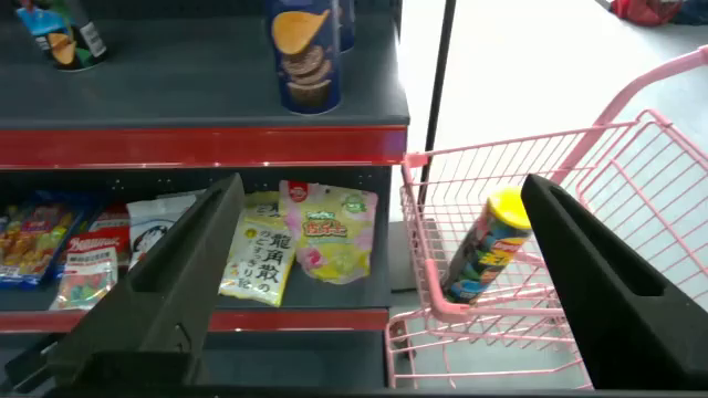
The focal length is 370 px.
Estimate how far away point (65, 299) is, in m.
0.697
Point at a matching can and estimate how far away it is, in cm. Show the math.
Location: (490, 248)
Endpoints: (467, 234), (512, 259)
Apparent size = sqrt((512 - 467)**2 + (259 - 234)**2) = 51 px
True size ~ 6.5 cm
Distance = focal length * true size / apparent size = 370 * 6.5 / 51 = 47.2 cm
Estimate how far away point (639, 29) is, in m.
2.788
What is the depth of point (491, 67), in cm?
243.4
